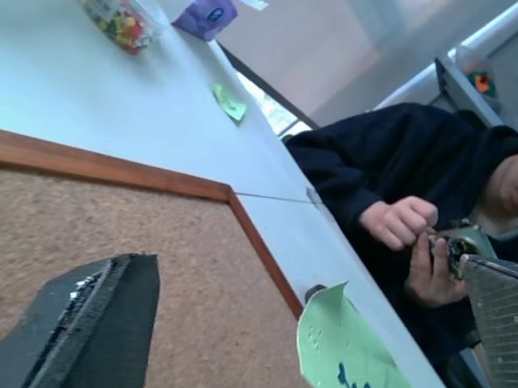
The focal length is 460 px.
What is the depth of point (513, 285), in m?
0.083
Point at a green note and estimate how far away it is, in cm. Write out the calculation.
Pixel: (232, 107)
Opposite edges: (213, 85), (243, 116)
Apparent size = sqrt((243 - 213)**2 + (116 - 85)**2) = 43 px
Actual size ~ 5.3 cm
Depth = focal length * actual size / apparent size = 460 * 5.3 / 43 = 56.7 cm
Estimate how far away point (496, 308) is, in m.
0.090
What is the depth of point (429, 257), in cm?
67.7
